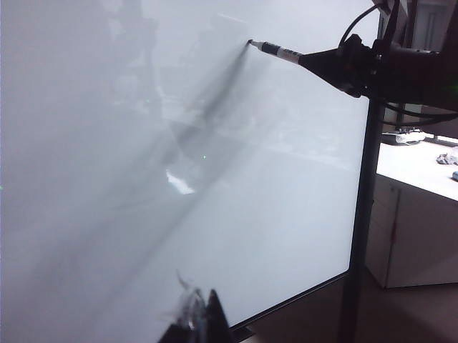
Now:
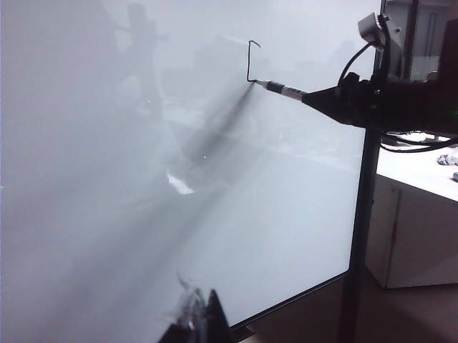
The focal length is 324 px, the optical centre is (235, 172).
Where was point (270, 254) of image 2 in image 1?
[269, 253]
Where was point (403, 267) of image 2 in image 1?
[403, 267]
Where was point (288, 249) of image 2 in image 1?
[287, 248]
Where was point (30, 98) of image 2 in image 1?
[27, 97]
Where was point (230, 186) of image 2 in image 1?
[230, 186]
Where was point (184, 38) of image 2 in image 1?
[183, 37]
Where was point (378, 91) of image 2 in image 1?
moved
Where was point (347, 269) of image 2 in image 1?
[347, 269]
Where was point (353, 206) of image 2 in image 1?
[353, 205]
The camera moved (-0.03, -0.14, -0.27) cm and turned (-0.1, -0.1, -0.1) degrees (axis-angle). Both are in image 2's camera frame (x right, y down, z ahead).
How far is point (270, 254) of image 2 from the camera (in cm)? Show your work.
In image 1: (269, 253)
Lens distortion: small
Corrected for the turn = (269, 253) rotated by (0.1, 0.1, 0.1) degrees = (269, 252)
Parallax in y = 252 - 254 = -2 px, too small to triangulate
Estimated depth ≈ 63.5 cm
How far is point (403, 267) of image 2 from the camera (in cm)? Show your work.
In image 1: (403, 267)
Lens distortion: small
Corrected for the turn = (403, 267) rotated by (0.1, 0.1, 0.1) degrees = (403, 267)
Parallax in x = 403 - 403 = 0 px, too small to triangulate
Estimated depth ≈ 163.0 cm
